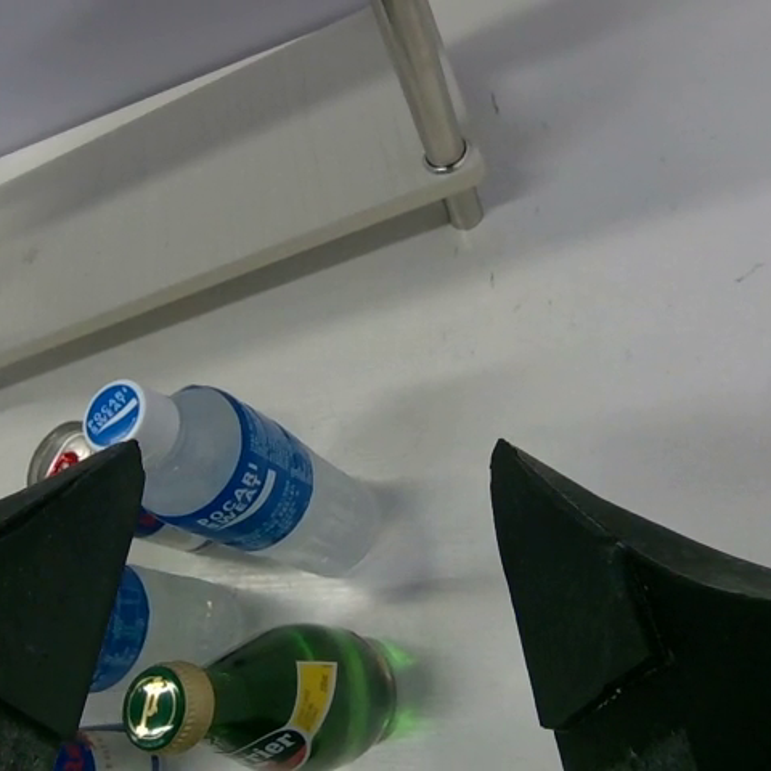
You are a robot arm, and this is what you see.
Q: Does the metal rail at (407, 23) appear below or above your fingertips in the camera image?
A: above
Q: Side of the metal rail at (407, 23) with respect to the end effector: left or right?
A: right
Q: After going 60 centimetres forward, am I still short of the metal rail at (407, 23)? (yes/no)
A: no
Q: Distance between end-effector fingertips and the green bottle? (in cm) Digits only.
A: 15.2
